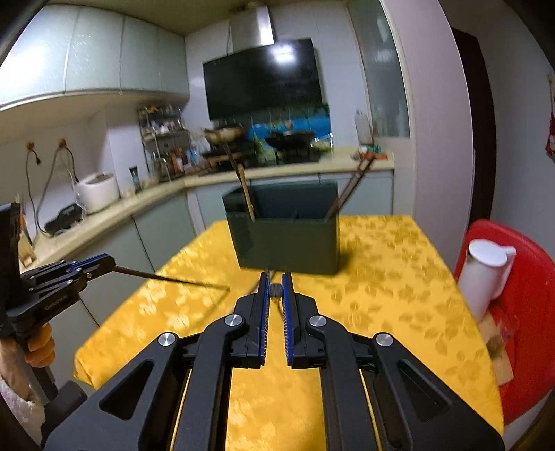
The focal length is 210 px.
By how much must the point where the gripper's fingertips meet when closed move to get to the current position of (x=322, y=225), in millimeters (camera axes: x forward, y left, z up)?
(216, -76, 40)

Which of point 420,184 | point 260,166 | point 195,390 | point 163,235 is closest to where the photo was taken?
point 195,390

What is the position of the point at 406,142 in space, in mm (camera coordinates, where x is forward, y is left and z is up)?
(706, -536, 351)

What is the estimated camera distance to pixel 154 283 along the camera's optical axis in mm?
430

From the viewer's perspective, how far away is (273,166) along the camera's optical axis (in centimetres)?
113.8

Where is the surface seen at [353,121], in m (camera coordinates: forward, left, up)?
(1.348, -0.571, 0.773)

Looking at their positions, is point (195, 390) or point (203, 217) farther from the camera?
point (203, 217)

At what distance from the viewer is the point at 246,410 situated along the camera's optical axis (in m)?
0.172

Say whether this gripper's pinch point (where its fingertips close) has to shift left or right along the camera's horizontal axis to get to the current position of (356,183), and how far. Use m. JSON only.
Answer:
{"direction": "right", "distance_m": 0.115}

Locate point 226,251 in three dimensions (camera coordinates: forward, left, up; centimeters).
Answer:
(53.9, 12.6, -6.1)

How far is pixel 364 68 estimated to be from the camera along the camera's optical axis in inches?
44.18

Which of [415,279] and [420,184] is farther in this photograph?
[420,184]

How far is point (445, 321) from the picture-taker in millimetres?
219

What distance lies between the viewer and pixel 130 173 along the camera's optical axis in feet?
3.854

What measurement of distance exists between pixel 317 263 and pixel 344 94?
1428 millimetres

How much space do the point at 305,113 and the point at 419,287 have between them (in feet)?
4.733

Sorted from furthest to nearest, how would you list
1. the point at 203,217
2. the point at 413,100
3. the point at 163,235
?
the point at 203,217
the point at 163,235
the point at 413,100

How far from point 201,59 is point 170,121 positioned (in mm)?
633

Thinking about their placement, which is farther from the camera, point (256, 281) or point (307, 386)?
point (256, 281)

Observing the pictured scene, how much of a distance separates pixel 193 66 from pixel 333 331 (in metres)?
2.071

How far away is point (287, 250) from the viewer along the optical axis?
0.393 meters

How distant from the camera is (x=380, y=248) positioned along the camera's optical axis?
44.0cm

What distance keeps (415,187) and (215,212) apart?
42.01 inches

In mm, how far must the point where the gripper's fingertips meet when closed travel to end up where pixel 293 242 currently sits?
253

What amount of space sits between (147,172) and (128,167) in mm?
189

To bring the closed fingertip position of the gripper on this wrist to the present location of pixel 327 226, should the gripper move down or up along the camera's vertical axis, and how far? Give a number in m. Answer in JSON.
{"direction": "up", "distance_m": 0.038}

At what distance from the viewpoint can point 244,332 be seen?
0.070 meters
